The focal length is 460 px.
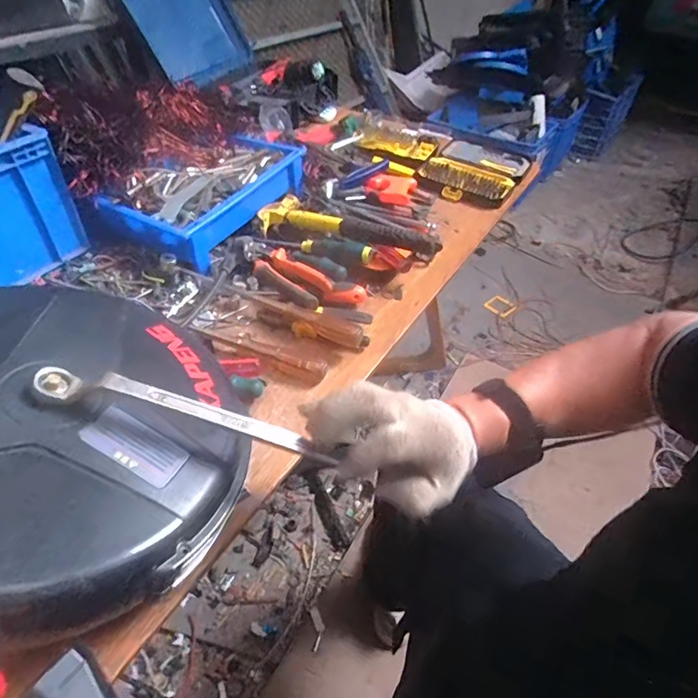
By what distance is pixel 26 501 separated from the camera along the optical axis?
1.023 ft

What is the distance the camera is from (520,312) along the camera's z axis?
1996 mm

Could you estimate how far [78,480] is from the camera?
331mm

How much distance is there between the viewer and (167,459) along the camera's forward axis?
368 millimetres

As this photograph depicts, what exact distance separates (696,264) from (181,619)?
2.711 meters

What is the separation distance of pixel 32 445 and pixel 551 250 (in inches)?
103.82

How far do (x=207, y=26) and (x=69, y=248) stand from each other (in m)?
0.901

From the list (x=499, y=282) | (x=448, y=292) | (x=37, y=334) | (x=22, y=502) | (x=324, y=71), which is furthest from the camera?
(x=499, y=282)

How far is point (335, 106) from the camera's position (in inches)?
46.60

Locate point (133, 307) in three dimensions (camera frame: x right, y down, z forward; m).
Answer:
(-0.216, -0.042, 0.464)

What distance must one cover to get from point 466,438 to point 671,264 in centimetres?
262.5

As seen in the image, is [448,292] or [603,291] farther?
[603,291]

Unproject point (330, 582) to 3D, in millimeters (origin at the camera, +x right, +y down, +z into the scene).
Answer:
(-43, 542, 1081)

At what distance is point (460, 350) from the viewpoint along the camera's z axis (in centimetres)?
172.4

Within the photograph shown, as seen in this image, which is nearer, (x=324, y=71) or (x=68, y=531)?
(x=68, y=531)

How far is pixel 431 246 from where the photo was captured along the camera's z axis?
26.40 inches

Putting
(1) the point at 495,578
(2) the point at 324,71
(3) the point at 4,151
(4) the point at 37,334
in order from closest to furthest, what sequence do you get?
(4) the point at 37,334 < (1) the point at 495,578 < (3) the point at 4,151 < (2) the point at 324,71

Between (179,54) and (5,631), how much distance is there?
1263 millimetres

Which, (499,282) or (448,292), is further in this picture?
(499,282)

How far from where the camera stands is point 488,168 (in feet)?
3.211

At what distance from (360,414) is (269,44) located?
2.417 meters

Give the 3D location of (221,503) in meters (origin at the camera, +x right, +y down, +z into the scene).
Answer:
(-0.103, 0.125, 0.375)

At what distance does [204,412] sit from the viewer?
1.203 feet
